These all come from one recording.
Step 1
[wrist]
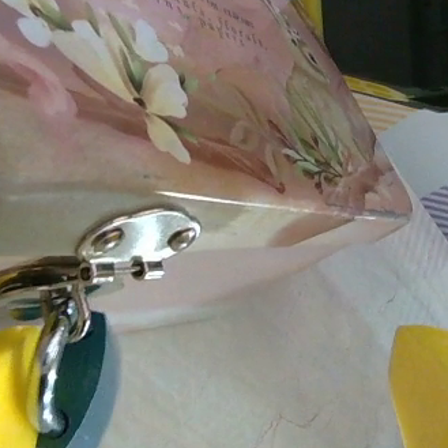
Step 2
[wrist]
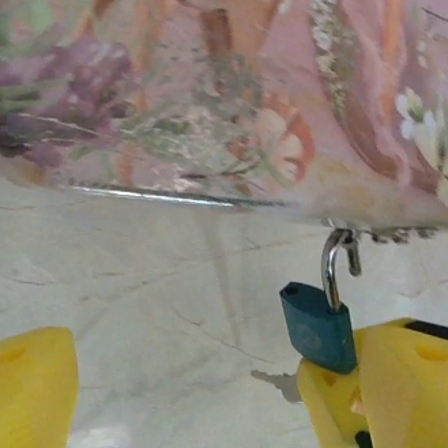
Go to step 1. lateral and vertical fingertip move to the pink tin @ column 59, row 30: left 2 centimeters, then up 6 centimeters
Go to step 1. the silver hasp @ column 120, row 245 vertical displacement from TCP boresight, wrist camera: up 3 centimeters
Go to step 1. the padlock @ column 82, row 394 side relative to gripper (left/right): left
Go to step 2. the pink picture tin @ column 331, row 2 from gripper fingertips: 8 centimeters
